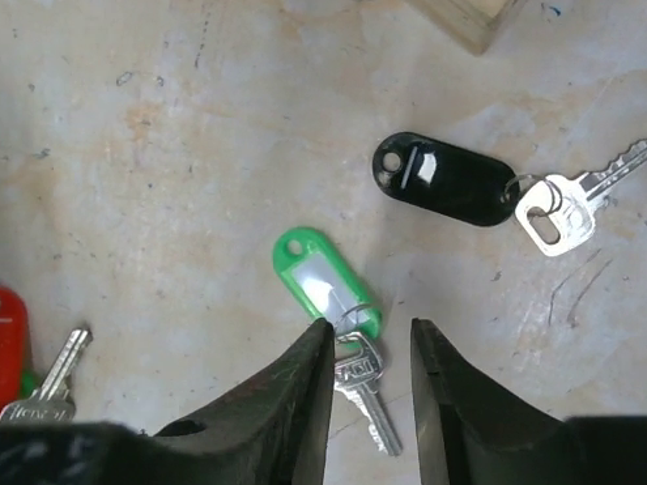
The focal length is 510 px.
If the green tag @ (307,263) drifted to the left in the image, would it gain clearance from the silver key @ (569,201)?
a: yes
b: no

a

If a scanner bar swept this photo starting at its right side, which would it pass over later, the green tag @ (307,263) or the silver key @ (569,201)?
a: the green tag
b: the silver key

a

